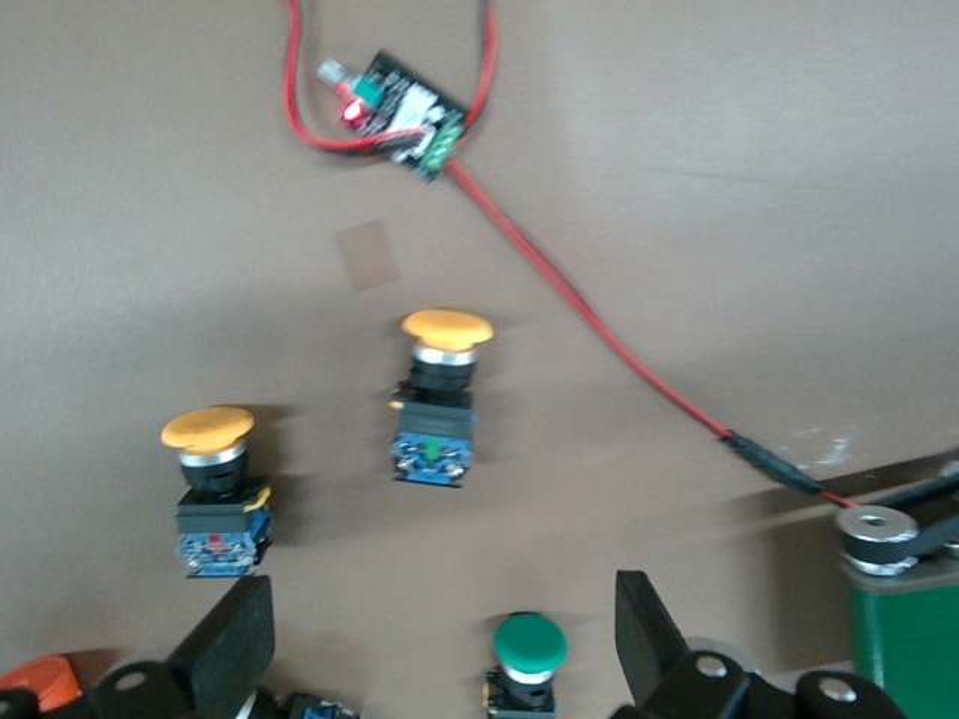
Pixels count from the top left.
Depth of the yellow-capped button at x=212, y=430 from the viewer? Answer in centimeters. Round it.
Its depth is about 26 centimeters.
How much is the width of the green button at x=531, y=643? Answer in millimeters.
Approximately 37 millimeters.
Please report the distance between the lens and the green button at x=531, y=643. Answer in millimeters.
300 millimeters, roughly.
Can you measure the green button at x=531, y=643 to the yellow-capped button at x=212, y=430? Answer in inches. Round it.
roughly 8 inches
